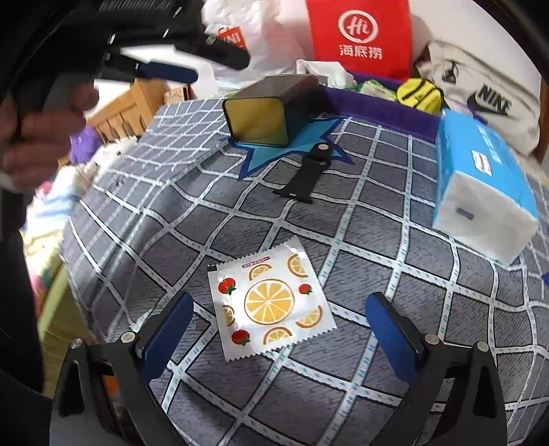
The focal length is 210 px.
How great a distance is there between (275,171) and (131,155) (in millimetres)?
292

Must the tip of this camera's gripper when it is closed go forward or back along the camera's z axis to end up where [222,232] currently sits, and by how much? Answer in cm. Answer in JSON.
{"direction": "forward", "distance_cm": 2.2}

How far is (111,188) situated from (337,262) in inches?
12.42

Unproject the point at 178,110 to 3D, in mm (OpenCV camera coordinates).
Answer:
(-228, -279, 383)

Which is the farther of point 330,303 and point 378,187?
point 378,187

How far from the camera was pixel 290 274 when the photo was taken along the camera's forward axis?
123 millimetres

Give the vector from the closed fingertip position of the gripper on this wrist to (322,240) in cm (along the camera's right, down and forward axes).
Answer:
(2.6, -3.2, 0.5)

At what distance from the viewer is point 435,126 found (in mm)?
183

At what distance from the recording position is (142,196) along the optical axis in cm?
20.1

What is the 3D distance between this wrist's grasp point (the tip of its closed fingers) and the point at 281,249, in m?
0.027

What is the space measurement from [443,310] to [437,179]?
0.390 ft

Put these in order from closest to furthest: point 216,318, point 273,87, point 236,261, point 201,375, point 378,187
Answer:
1. point 201,375
2. point 216,318
3. point 236,261
4. point 378,187
5. point 273,87

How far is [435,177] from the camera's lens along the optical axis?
16.4cm

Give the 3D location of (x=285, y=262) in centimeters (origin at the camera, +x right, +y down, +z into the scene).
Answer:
(0.4, 1.8, 12.8)

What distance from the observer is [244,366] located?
94mm

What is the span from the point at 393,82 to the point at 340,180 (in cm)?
35.6

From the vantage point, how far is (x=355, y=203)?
5.89 inches

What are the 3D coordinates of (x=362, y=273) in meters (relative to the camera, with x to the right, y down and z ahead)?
(0.050, 0.024, 0.118)

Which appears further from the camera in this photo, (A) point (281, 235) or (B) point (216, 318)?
(A) point (281, 235)

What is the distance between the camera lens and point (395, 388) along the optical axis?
2.88 inches

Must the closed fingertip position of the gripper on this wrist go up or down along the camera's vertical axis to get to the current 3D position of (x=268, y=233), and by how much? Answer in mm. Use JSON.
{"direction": "up", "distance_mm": 37}

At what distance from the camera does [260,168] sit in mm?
197

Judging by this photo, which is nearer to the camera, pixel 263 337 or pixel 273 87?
pixel 263 337

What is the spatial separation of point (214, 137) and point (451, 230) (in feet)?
0.946

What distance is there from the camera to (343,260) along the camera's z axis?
0.124m

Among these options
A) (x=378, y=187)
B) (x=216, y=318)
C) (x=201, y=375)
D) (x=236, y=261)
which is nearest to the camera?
(x=201, y=375)

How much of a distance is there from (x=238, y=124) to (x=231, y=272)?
0.181 m
